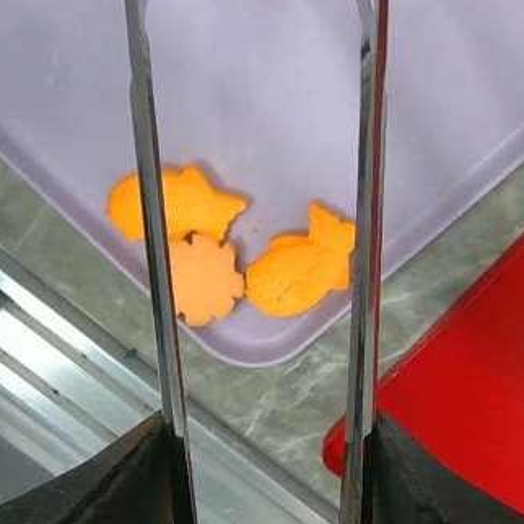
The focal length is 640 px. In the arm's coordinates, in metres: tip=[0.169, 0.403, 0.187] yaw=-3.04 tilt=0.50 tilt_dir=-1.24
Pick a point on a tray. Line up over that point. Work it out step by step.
Tray: pixel (497, 41)
Spot straight below the gripper: (327, 260)
Gap right in the picture ≈ 0.067 m
Gap up in the picture ≈ 0.091 m
Picture right, in the arm's axes = (cos(yaw), sin(yaw)) = (cos(-3.04), sin(-3.04)) = (-0.995, -0.101)
Picture up, in the arm's axes = (-sin(yaw), cos(yaw)) = (0.101, -0.995)
Move = gap right × picture right + gap up × picture up = 0.067 × (-0.995, -0.101) + 0.091 × (0.101, -0.995) = (-0.057, -0.097) m
New position = tip + move = (0.169, 0.403) + (-0.057, -0.097) = (0.112, 0.306) m
Length of the move = √((-0.057)² + (-0.097)²) = 0.113 m
Lined up to begin with (within 0.02 m)? 0.113 ≥ 0.02, so no
